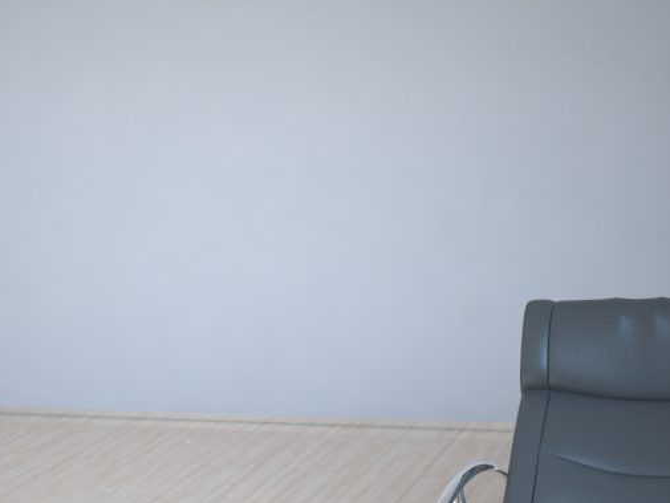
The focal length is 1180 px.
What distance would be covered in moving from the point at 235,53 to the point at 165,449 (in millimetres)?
1896

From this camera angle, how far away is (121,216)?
593cm

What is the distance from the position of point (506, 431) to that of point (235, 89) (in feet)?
6.61

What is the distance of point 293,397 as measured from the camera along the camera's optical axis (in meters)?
5.75

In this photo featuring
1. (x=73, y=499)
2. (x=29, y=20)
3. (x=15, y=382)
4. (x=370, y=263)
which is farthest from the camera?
(x=15, y=382)

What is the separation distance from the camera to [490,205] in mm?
5243

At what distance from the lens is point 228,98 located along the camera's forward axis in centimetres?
561

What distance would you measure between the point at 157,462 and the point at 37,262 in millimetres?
1463

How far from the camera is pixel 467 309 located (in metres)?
5.36

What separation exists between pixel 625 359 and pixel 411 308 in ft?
7.21

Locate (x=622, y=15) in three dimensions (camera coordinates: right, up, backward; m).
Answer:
(1.14, 0.93, -4.93)

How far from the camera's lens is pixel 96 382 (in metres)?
6.17

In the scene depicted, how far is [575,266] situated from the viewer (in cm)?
516

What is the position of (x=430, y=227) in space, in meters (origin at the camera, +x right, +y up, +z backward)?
(0.42, 0.10, -5.36)

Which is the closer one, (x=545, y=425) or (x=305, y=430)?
(x=545, y=425)

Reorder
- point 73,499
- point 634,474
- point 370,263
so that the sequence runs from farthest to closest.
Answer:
1. point 370,263
2. point 73,499
3. point 634,474

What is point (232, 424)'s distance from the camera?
586 centimetres

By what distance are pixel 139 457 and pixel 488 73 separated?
2.33m

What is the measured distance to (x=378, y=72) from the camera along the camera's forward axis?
17.5 ft

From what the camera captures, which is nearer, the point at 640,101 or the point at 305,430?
the point at 640,101

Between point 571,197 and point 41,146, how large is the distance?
2.69m

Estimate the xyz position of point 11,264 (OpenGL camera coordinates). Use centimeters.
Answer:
(-175, -7, -624)

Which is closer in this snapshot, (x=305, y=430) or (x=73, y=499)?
(x=73, y=499)
